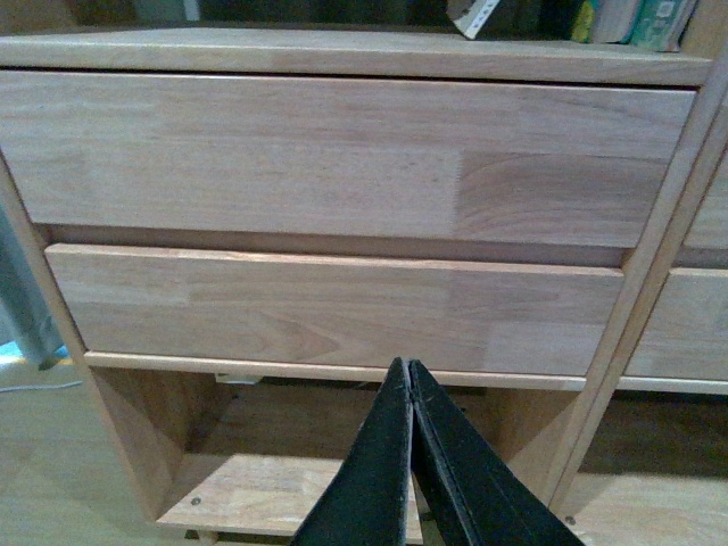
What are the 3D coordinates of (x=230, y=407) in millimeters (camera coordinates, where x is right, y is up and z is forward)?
(-258, -249, 879)

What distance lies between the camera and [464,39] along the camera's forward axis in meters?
0.404

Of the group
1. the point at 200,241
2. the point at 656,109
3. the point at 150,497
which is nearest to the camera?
the point at 656,109

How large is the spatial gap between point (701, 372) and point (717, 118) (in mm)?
279

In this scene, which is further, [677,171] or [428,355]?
[428,355]

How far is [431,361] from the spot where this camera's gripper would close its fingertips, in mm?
387

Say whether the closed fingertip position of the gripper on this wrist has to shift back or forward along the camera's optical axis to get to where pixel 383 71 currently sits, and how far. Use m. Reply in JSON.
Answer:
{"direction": "forward", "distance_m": 0.223}

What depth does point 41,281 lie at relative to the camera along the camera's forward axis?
0.450m

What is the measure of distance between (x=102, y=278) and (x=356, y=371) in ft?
0.888

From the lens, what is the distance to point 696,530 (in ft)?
2.280

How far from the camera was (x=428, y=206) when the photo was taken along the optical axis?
0.381 meters

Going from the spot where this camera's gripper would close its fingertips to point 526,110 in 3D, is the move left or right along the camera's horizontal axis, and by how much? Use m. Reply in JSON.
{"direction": "right", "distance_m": 0.111}

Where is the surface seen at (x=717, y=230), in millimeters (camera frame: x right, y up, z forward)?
(304, 42, 386)

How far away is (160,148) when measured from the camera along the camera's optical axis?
0.366 m

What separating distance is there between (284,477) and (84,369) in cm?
38.2

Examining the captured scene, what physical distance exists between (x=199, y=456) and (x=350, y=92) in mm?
689

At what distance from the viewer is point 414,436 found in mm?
82

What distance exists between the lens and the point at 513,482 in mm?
65

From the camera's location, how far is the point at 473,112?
1.102ft

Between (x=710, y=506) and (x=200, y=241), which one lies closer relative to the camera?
(x=200, y=241)

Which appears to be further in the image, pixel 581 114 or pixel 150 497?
pixel 150 497

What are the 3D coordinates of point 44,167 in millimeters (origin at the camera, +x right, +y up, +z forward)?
(-270, 95, 382)

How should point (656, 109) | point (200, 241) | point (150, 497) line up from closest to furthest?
point (656, 109) < point (200, 241) < point (150, 497)

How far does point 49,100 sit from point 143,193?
9.4 centimetres

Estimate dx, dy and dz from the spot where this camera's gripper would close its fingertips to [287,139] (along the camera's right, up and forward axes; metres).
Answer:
(-0.069, 0.131, 0.254)

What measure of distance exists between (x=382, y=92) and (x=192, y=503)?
26.86 inches

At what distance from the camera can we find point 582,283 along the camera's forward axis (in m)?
0.417
